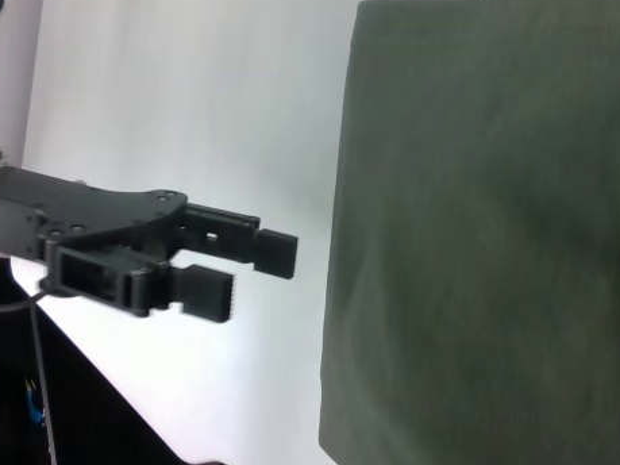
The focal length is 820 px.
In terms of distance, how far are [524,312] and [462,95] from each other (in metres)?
0.09

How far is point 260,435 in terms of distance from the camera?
462mm

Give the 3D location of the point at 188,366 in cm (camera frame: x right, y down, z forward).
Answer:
(-7.9, 8.7, 53.1)

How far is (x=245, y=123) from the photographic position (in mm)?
495

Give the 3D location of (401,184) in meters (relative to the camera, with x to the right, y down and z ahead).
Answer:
(0.040, -0.021, 0.353)

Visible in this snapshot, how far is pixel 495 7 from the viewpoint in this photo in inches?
12.35

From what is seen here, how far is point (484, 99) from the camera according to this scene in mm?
317

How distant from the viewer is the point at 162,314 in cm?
56.4

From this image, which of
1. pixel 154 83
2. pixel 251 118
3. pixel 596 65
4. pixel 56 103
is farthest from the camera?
pixel 56 103

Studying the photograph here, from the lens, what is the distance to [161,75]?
58.9cm

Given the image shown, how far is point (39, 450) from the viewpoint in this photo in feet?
6.25

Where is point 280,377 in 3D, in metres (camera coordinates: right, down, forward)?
(-0.016, 0.080, 0.450)

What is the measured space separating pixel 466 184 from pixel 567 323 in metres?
0.07

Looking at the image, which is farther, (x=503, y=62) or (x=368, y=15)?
(x=368, y=15)

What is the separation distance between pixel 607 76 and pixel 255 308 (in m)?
0.26

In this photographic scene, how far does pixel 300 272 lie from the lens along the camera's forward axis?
441 millimetres

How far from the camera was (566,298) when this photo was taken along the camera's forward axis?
0.898ft

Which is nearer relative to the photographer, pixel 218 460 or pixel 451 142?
pixel 451 142

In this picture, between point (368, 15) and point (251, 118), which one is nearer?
point (368, 15)

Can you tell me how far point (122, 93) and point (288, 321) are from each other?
28.3 centimetres

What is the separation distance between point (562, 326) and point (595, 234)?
0.03 metres

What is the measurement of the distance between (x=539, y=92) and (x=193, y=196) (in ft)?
0.96

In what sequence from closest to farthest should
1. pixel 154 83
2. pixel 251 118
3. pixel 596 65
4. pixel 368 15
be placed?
1. pixel 596 65
2. pixel 368 15
3. pixel 251 118
4. pixel 154 83
